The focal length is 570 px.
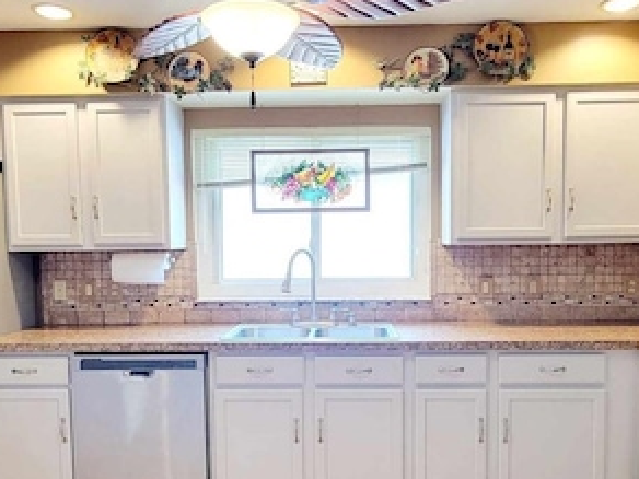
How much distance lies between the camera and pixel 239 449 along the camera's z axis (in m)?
2.59

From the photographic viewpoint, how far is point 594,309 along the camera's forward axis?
9.90 ft

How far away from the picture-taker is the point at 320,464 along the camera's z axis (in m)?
2.56

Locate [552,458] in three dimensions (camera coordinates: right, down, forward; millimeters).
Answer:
(1068, 1007, 2494)

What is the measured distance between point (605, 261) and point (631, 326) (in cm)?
39

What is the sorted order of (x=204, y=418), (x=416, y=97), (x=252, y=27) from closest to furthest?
(x=252, y=27)
(x=204, y=418)
(x=416, y=97)

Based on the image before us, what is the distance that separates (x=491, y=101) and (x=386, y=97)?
55cm

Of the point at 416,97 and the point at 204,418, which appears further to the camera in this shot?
the point at 416,97

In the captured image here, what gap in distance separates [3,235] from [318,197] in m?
1.64

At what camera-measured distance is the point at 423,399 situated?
253 cm

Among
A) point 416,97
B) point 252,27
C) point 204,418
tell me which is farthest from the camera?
point 416,97

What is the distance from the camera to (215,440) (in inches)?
102

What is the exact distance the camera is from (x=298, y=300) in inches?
126

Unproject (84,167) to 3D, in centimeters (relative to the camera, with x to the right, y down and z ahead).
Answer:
(-118, -35, 294)

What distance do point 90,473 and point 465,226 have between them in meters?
2.14

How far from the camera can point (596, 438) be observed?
2.47m

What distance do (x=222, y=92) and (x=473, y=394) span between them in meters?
1.89

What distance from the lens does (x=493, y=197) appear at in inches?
111

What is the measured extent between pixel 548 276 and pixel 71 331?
2.56 meters

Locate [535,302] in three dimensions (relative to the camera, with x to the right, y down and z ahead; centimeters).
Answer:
(119, 36, 306)

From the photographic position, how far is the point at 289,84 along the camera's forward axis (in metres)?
2.88

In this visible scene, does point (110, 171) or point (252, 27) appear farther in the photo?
point (110, 171)
